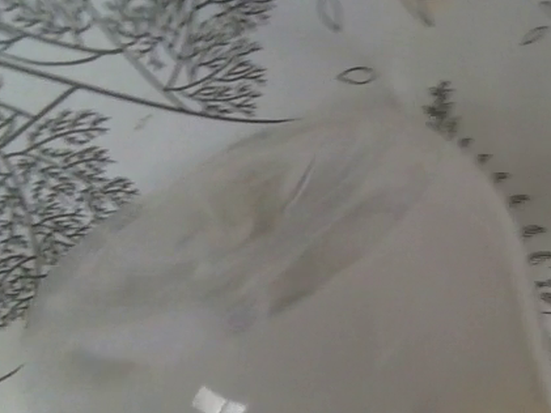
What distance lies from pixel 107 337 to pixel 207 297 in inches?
0.81

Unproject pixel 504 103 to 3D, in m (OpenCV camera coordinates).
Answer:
(0.047, -0.021, 0.102)

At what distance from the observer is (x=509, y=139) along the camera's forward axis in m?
0.10

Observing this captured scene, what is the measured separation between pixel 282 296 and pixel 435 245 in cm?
3.4

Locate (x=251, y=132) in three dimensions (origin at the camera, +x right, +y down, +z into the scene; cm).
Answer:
(-0.4, -1.4, 9.8)

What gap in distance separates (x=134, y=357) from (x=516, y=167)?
8.8cm

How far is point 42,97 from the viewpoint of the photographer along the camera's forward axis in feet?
0.30

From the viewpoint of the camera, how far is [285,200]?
9.8cm

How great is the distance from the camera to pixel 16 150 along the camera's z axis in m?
0.10

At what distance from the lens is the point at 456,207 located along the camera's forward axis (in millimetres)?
105

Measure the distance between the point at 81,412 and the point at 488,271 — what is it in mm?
89

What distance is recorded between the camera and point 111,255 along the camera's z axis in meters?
0.10

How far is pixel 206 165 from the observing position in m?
0.10

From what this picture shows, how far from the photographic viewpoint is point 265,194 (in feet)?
0.32
